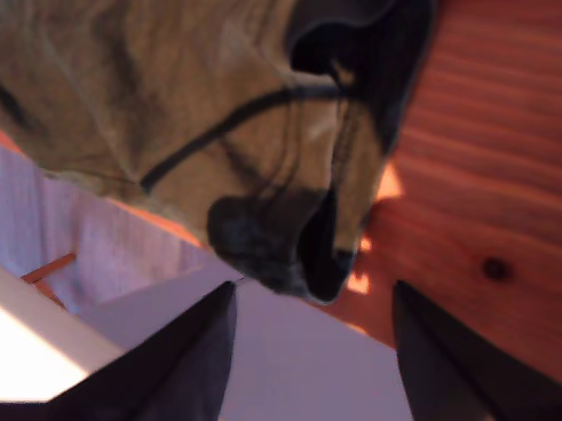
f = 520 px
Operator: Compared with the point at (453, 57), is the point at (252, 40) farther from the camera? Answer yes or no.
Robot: yes
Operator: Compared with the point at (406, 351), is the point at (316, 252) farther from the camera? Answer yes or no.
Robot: yes
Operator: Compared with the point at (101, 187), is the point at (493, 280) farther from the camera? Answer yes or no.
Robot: no
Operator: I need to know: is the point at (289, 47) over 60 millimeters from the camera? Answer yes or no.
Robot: yes
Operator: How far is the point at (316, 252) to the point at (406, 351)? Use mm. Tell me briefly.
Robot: Best guess: 37 millimeters.
